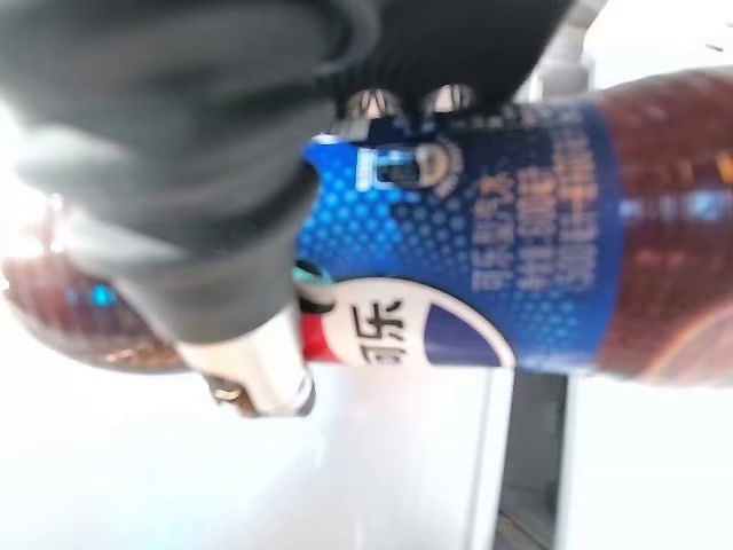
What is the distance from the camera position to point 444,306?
69 mm

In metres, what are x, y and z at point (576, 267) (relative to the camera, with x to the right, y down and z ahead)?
(0.039, -0.004, 0.062)

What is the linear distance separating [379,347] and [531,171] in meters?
0.04

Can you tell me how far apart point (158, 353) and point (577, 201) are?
91mm

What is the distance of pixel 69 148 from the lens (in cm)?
4.1

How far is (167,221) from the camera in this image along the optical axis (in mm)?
46

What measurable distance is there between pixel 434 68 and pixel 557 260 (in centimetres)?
4.1

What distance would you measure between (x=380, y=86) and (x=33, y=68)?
0.177 ft

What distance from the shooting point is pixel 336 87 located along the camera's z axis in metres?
0.07

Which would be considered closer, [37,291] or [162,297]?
[162,297]

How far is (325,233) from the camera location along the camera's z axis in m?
0.07

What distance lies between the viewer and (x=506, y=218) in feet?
0.21

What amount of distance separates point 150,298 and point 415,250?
0.04 metres

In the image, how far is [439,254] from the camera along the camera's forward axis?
0.217ft

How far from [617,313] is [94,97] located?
8.0 cm

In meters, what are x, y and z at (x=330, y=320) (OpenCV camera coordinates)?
(-0.004, 0.006, 0.076)

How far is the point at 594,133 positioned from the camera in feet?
0.20

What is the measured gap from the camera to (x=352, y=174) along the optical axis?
69 millimetres

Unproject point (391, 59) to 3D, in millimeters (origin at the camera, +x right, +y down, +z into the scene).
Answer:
(7, -41, 64)

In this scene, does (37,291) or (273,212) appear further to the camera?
(37,291)
